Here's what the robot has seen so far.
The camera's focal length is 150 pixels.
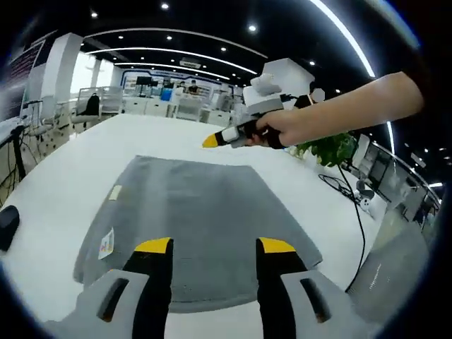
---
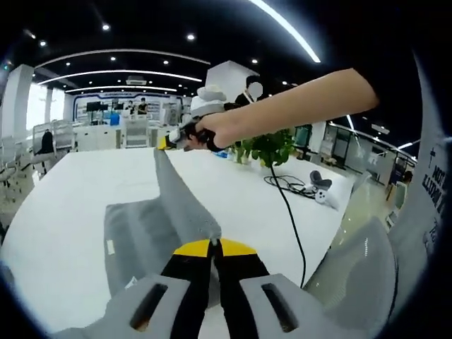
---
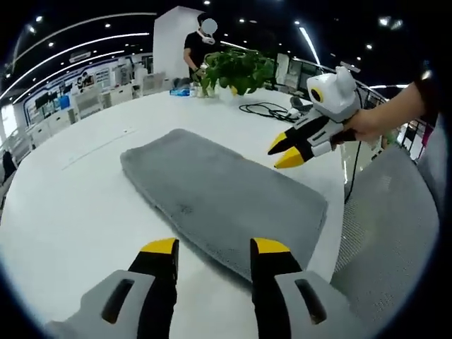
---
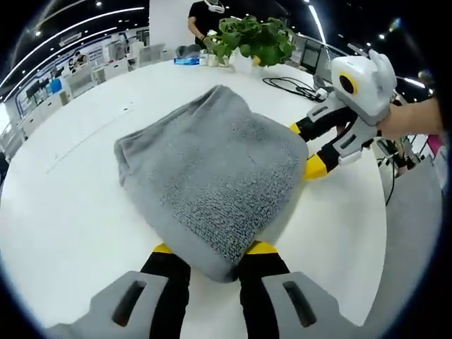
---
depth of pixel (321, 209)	152 mm
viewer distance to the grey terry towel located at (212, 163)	128 mm
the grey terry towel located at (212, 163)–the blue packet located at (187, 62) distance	749 mm
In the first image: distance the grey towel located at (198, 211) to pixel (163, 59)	6558 mm
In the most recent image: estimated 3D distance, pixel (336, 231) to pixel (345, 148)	100 mm
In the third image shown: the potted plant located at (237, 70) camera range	558 mm
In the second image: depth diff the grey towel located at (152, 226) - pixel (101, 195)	-54 mm
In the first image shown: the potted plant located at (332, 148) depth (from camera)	648 mm
